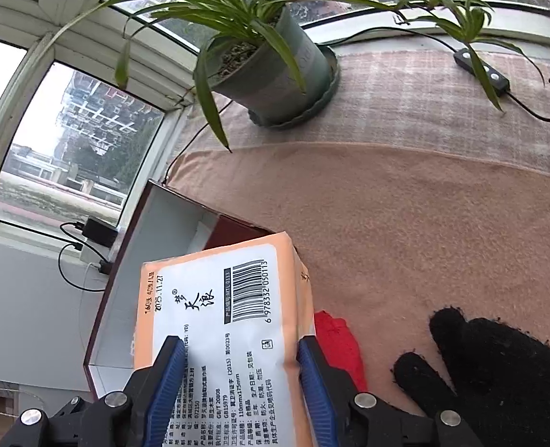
For point <397, 277> versus point <210, 316>, the deeper object is point <397, 277>.
For point <315, 386> versus point <378, 230>, the deeper object is point <378, 230>.
For point <90, 211> versus point <220, 215>, the deeper object is point <90, 211>.
